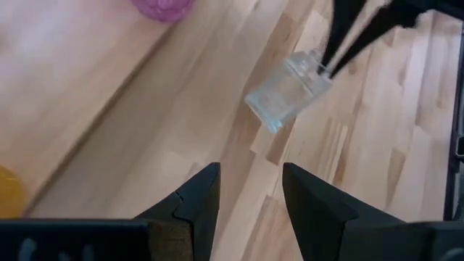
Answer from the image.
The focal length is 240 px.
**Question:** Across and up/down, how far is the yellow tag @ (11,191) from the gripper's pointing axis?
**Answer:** 6.8 in left and 1.7 in down

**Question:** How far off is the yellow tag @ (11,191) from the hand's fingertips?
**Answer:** 7.3 in

